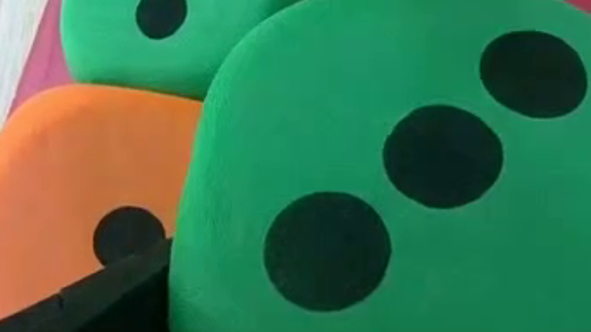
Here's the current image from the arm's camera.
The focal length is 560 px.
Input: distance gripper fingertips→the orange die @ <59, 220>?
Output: The fingertips are 78 mm from the orange die @ <59, 220>.
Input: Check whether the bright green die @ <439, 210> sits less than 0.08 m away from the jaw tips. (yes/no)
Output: Yes
